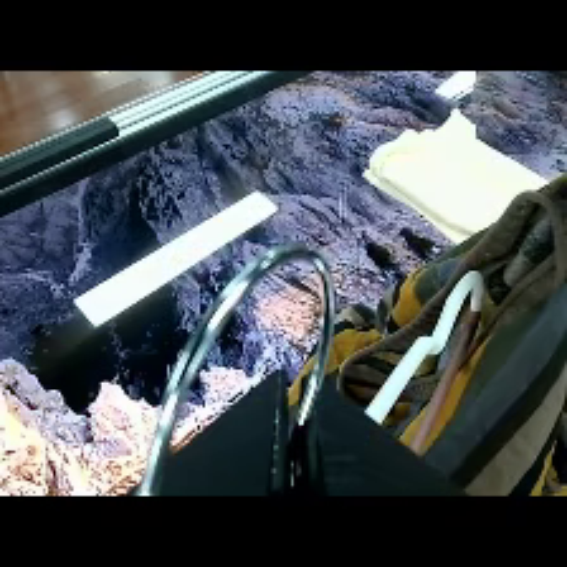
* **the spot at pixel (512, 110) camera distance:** 0.920 m.
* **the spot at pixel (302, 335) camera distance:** 0.647 m.
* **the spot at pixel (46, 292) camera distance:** 0.712 m.
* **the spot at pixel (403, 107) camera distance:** 0.940 m.
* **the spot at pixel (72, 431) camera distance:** 0.584 m.
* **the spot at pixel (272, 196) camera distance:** 0.810 m.
